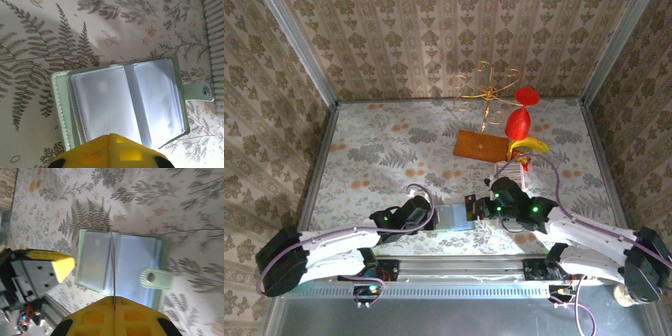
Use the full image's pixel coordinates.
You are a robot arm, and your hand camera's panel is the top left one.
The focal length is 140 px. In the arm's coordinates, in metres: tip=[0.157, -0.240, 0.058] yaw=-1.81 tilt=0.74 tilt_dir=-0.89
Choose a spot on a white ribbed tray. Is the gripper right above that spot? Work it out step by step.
White ribbed tray: at (214, 36)
Where the gripper would land: (92, 133)
Gap right in the picture: about 0.204 m
Gap up in the picture: about 0.127 m
Picture right, in the arm's axes = (cos(yaw), sin(yaw)) = (cos(-1.81), sin(-1.81)) = (-0.237, -0.972)
Picture up, in the arm's axes = (-sin(yaw), cos(yaw)) = (0.972, -0.237)
Move = gap right * picture right + gap up * picture up = 0.204 * (-0.237, -0.972) + 0.127 * (0.972, -0.237) = (0.075, -0.228) m
New position = tip + move = (0.157, -0.240) + (0.075, -0.228) = (0.232, -0.468) m
Length of the move = sqrt(0.075^2 + (-0.228)^2) = 0.240 m
Lined up (within 0.02 m)? 0.240 >= 0.02, so no
